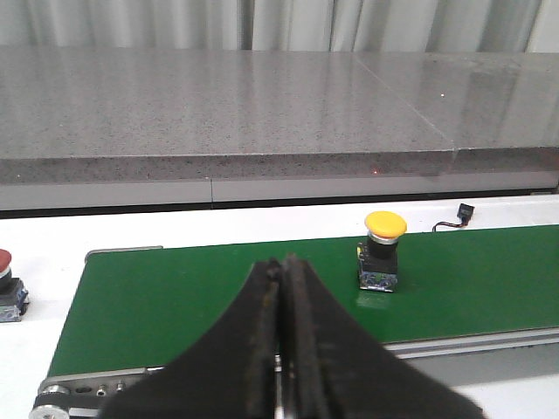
Give the depth of the surface at <341, 37> relative to the camera. Reply in plain English. 116 centimetres or so.
In terms of distance from the camera, does the surface at <329, 37> exceed the surface at <445, 171>? Yes
Quick one: depth of the surface at <34, 197>? Reply in plain English. That's 61 centimetres.
Compute the norm of the vector from the surface at <526, 325> to the surface at <34, 197>. Reply in plain English. Estimated: 62 centimetres.
How much distance separates the camera from the surface at <68, 167>? Reply in plain English. The camera is 59 centimetres from the surface at <68, 167>.
